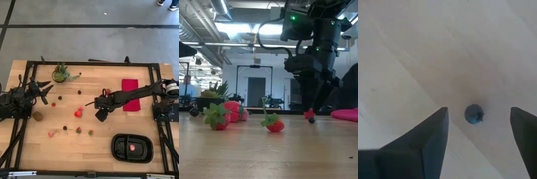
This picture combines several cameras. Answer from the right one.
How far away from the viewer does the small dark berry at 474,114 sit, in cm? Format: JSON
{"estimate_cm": 12.6}
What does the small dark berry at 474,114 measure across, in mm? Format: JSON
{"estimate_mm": 15}
